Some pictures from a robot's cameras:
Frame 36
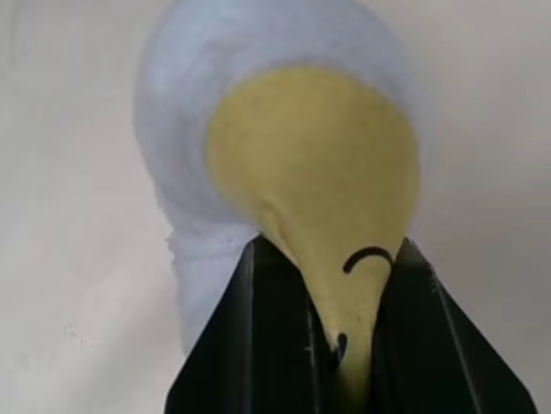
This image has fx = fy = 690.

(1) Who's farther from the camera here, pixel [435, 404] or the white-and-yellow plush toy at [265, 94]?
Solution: the white-and-yellow plush toy at [265, 94]
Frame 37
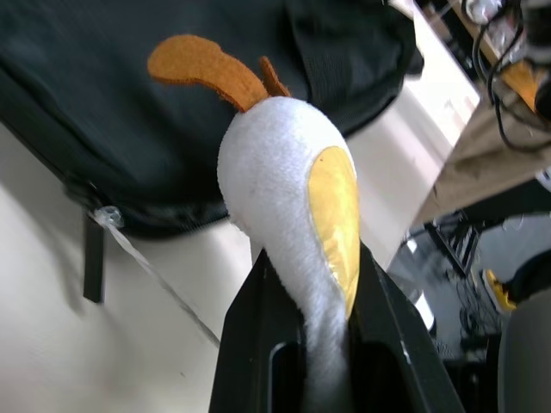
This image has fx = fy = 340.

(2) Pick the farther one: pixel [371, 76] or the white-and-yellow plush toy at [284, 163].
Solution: pixel [371, 76]
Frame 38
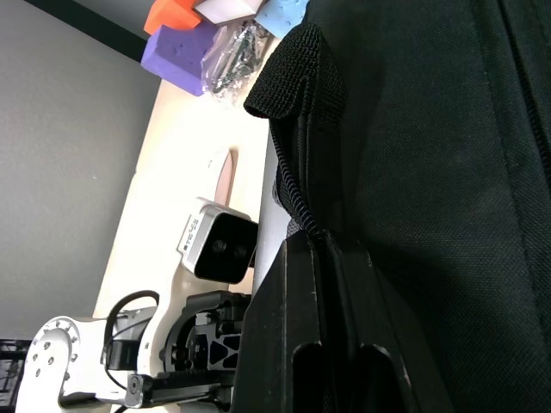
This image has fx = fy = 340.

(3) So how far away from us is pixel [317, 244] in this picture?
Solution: around 8 centimeters
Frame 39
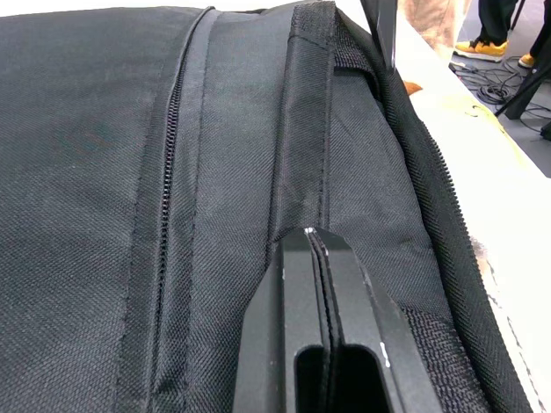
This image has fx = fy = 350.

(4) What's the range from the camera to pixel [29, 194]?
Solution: around 11 centimeters
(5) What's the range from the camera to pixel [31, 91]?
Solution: around 15 centimeters
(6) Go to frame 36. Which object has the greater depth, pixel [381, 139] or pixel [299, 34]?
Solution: pixel [299, 34]
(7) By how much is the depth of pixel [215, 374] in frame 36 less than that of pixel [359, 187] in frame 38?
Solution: 4 centimeters
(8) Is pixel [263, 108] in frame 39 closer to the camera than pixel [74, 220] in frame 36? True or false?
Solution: true
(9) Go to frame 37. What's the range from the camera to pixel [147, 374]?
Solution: around 13 centimeters
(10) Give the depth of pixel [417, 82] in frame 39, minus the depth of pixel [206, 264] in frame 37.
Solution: 3 centimeters
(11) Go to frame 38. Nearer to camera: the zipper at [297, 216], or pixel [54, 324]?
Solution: the zipper at [297, 216]
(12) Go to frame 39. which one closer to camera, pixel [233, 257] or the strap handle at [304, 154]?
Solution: pixel [233, 257]
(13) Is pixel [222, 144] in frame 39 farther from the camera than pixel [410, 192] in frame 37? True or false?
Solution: false
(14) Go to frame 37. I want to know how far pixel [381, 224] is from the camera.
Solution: around 27 centimeters
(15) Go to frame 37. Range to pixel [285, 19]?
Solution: around 19 centimeters
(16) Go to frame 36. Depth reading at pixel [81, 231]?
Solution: around 15 centimeters
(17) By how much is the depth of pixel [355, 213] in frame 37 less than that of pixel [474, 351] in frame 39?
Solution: 2 centimeters
